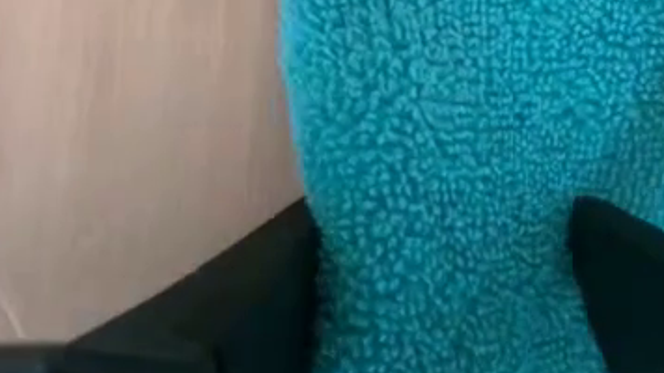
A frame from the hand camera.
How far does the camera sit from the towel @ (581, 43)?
9.3 centimeters
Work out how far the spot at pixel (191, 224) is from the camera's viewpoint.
9.8 centimeters
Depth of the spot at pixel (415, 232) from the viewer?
9.3 centimeters
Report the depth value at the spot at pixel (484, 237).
9.5 centimeters
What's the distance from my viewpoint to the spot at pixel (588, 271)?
9.4 centimeters
